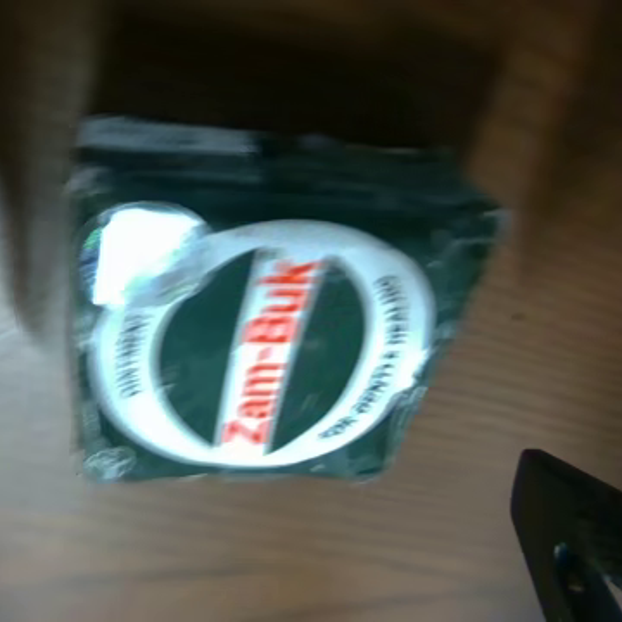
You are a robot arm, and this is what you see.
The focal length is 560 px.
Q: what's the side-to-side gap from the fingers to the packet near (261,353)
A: 0.5 cm to the right.
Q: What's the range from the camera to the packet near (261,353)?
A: About 8.7 cm.
